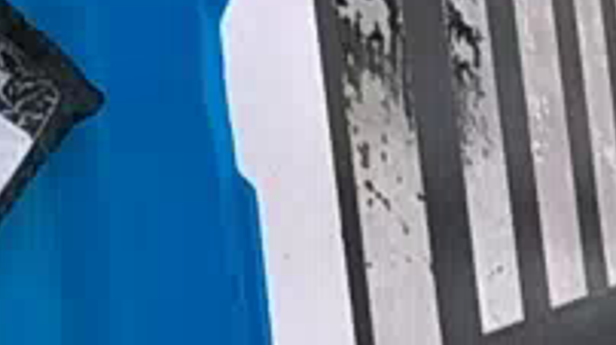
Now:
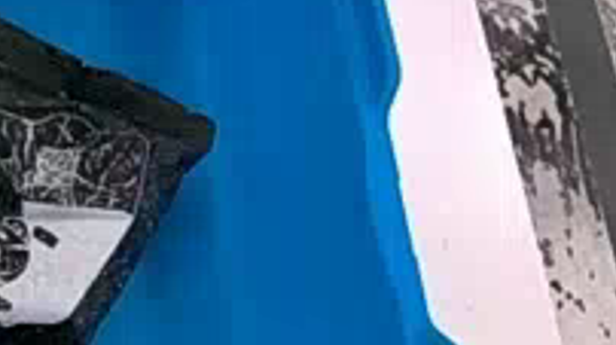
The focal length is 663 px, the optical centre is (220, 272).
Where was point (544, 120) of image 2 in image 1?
[375, 33]
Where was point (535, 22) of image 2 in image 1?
out of view
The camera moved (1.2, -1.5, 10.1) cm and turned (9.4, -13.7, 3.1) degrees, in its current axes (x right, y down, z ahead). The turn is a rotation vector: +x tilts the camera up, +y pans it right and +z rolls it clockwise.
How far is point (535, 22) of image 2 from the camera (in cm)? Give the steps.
In image 1: out of view, so can't triangulate
Depth by eye ≈ 190.7 cm
